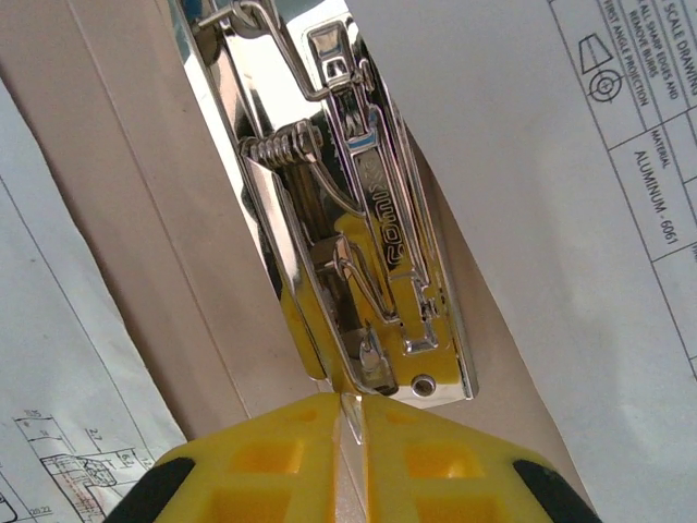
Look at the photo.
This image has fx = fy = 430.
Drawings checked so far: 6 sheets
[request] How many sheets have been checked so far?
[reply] So far, 6 sheets have been checked.
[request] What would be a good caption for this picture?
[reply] A yellow gripper reaches toward a shiny metal tool lying among technical drawings.
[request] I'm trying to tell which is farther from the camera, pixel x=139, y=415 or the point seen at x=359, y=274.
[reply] Pixel x=139, y=415.
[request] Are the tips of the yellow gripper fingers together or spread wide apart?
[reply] Close together
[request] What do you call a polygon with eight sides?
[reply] An octagon
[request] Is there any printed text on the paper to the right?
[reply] Yes, there is.
